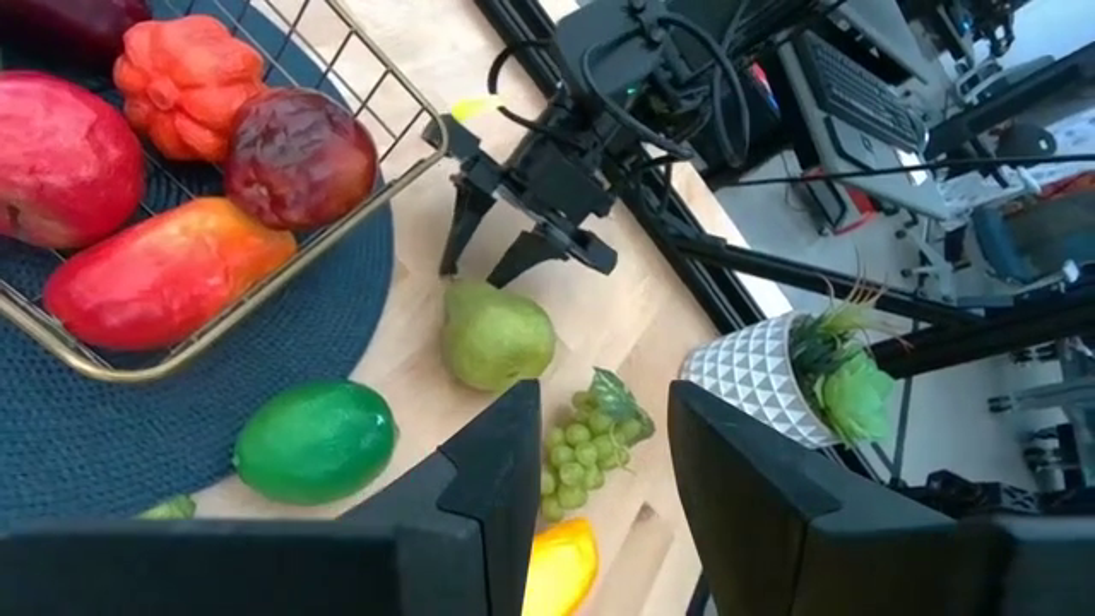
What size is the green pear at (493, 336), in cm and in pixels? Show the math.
True size ~ 8.0 cm
Edge pixels: (442, 332), (554, 342)
Size in the image = sqrt((554 - 442)**2 + (342 - 332)**2) = 112 px
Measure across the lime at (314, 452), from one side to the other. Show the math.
True size ~ 6.3 cm
Edge pixels: (314, 384), (314, 503)
Size in the image = 503 - 384 = 119 px
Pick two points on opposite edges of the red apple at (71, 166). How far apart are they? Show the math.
True size ~ 7.6 cm
Edge pixels: (71, 84), (71, 247)
Size in the image = 247 - 84 = 163 px
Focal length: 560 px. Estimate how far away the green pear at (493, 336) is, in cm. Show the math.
Distance = focal length * true size / size in the image = 560 * 8.0 / 112 = 40.0 cm
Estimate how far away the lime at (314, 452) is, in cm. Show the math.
Distance = focal length * true size / size in the image = 560 * 6.3 / 119 = 29.6 cm
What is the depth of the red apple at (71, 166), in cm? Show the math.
Distance = focal length * true size / size in the image = 560 * 7.6 / 163 = 26.1 cm
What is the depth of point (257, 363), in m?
0.332
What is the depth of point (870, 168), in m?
0.987
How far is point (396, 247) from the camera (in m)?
0.423
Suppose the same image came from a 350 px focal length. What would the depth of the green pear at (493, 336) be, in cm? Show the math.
Distance = focal length * true size / size in the image = 350 * 8.0 / 112 = 25.0 cm
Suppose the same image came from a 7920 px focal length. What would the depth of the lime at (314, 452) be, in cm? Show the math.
Distance = focal length * true size / size in the image = 7920 * 6.3 / 119 = 419.3 cm
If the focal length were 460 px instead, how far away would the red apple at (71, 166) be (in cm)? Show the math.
Distance = focal length * true size / size in the image = 460 * 7.6 / 163 = 21.4 cm
